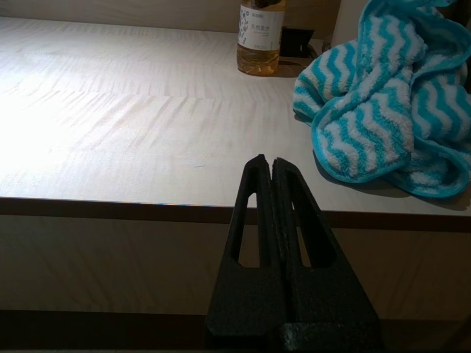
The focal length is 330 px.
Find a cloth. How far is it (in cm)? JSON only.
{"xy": [401, 126], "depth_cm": 27.7}
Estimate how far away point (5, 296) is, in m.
0.33
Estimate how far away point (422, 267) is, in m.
0.32
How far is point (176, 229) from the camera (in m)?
0.28
